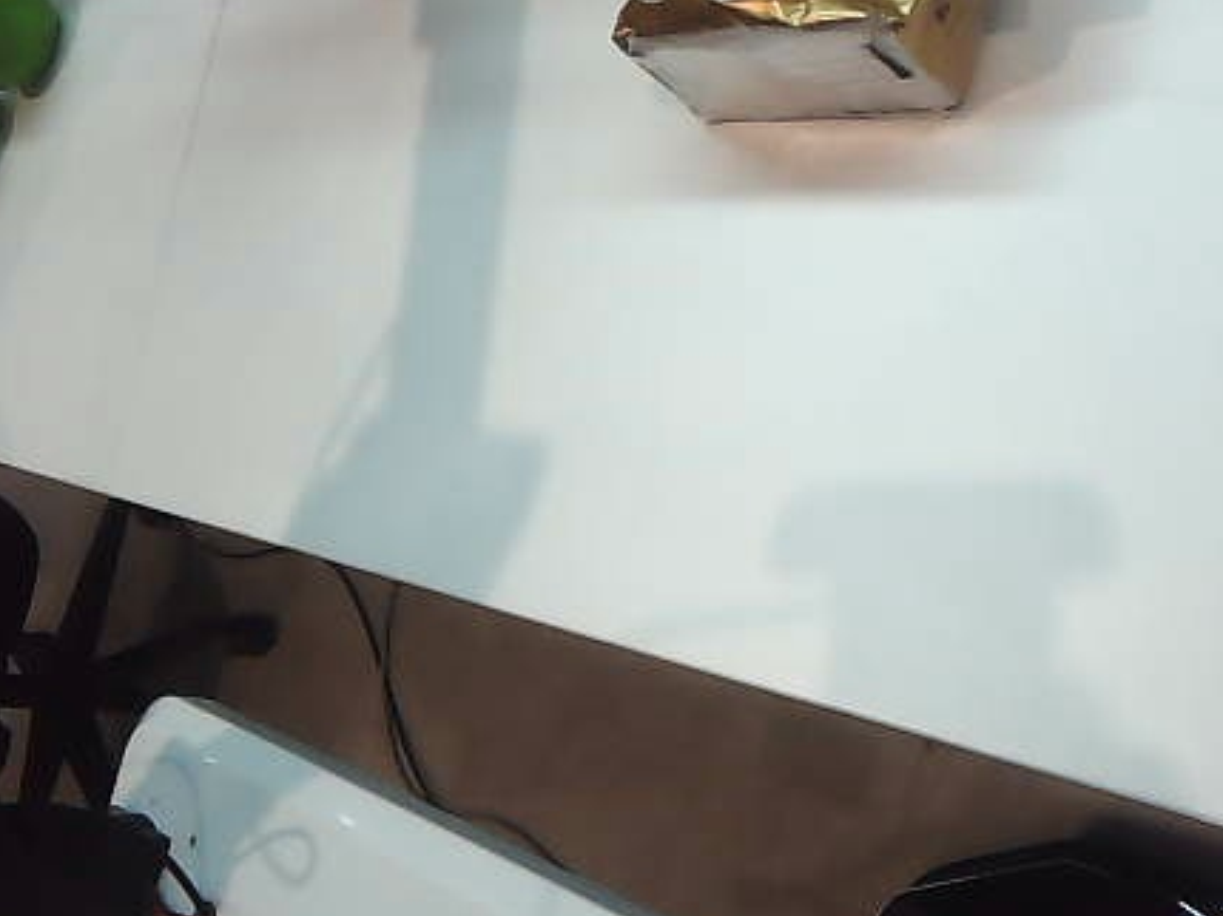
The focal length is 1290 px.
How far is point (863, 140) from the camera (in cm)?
39.8
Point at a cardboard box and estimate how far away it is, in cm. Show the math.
Location: (866, 15)
Edge pixels: (624, 11), (982, 11)
Size in the image = 982 - 624 = 358 px
True size ≈ 10.4 cm
Distance = focal length × true size / size in the image = 1290 × 10.4 / 358 = 37.5 cm
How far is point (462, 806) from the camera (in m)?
1.612
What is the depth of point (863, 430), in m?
0.383
